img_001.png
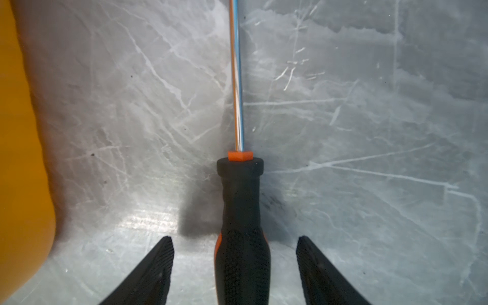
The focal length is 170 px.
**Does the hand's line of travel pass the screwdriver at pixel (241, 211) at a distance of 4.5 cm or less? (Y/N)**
Y.

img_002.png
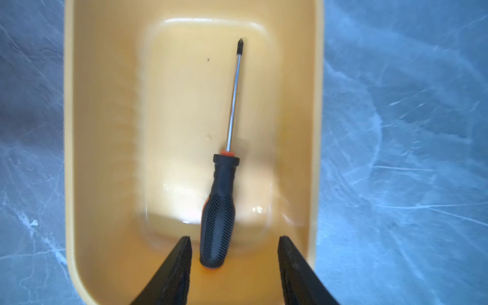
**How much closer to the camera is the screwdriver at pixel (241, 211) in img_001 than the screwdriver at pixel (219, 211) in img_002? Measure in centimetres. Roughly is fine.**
7

